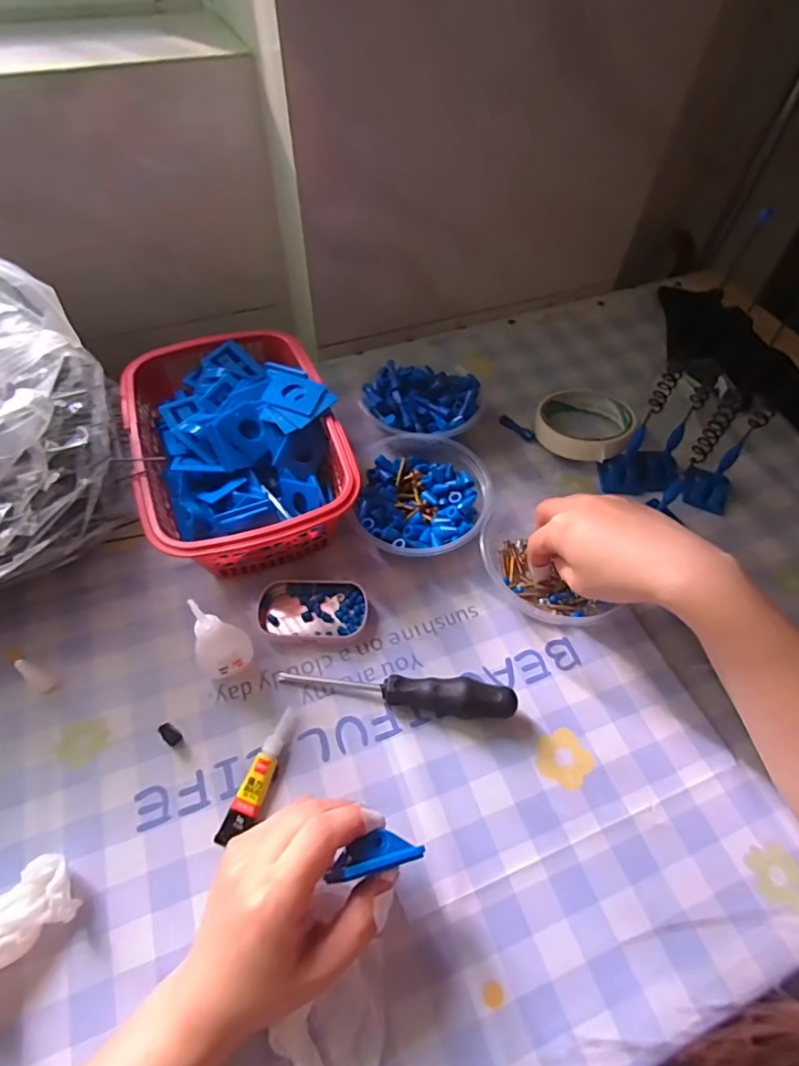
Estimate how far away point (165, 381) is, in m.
0.38
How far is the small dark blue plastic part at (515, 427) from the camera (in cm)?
50.0
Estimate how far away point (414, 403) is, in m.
0.46
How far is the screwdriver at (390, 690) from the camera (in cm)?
35.4
